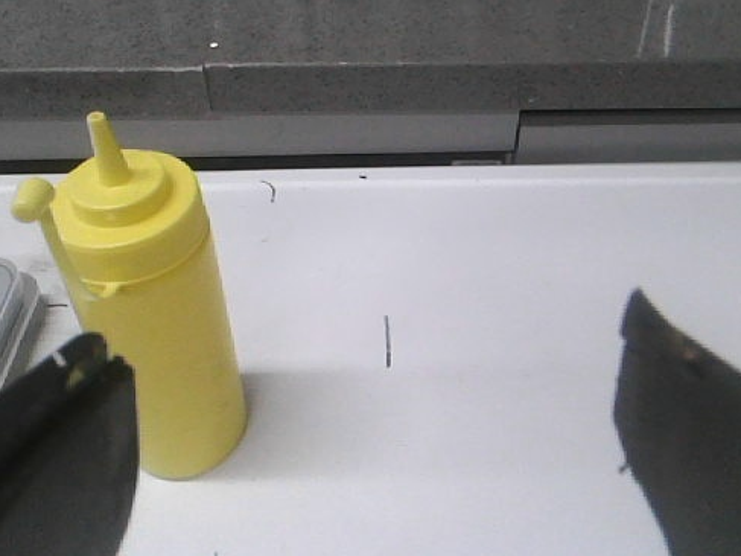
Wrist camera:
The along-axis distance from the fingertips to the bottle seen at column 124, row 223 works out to 15.9 centimetres.
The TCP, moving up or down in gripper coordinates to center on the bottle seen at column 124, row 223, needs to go 4.5 centimetres down.
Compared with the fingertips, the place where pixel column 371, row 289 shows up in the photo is higher.
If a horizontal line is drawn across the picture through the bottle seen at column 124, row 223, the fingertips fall below it.
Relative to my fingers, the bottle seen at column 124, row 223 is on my left.
